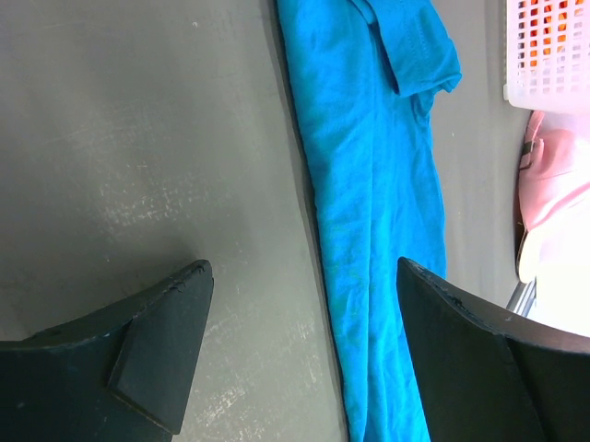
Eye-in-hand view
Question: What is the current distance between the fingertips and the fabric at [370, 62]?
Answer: about 0.120 meters

